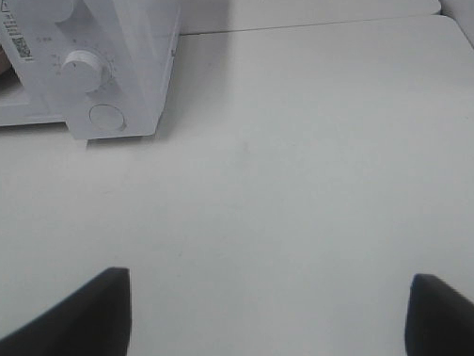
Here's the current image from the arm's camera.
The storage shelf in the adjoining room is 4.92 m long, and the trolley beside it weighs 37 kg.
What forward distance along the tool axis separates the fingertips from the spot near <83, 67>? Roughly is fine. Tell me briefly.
Looks like 36 cm.
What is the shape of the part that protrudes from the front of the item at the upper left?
The protruding part is round.
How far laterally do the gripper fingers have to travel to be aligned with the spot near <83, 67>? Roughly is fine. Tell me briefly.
From here, 17 cm left.
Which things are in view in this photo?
A pale flat surface, a grey object with a knob, two gripper fingers
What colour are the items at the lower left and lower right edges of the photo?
Black
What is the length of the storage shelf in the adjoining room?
The storage shelf in the adjoining room is 4.92 m long.
